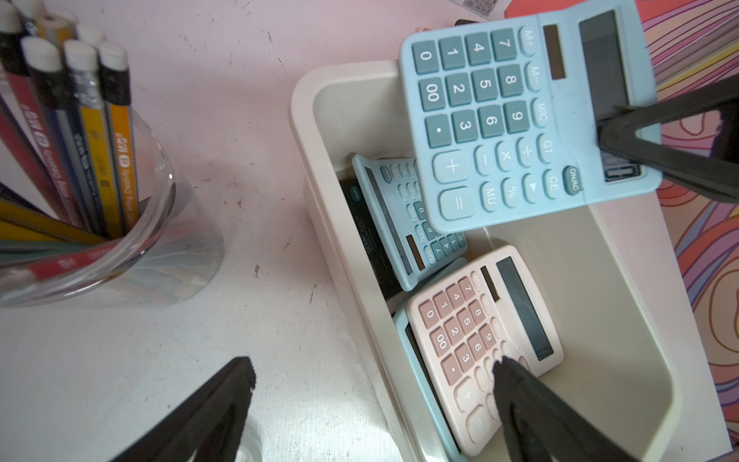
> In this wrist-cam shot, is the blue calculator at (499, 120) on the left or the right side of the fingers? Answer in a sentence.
With the gripper as reference, the blue calculator at (499, 120) sits to the right.
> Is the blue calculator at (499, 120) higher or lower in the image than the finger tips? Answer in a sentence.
The blue calculator at (499, 120) is higher in the image.
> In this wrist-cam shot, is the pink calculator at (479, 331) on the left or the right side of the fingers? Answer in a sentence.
With the gripper as reference, the pink calculator at (479, 331) sits to the right.
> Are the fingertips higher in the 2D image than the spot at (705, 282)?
No.
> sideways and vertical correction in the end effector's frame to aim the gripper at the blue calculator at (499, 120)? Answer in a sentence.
The alignment correction needed for the blue calculator at (499, 120) in the gripper's frame is 3.3 inches to the right and 2.8 inches up.
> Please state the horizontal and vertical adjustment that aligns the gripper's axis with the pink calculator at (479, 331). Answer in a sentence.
Aligning the claw with the pink calculator at (479, 331) in the tool frame takes 3.8 inches to the right and 3.6 inches down.
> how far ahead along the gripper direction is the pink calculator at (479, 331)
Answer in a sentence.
The axial distance from the jaws to the pink calculator at (479, 331) is 4.0 inches.
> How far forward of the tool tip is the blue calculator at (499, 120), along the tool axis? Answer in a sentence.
The fingertips would draw level with the blue calculator at (499, 120) after a forward move of 4.5 inches.
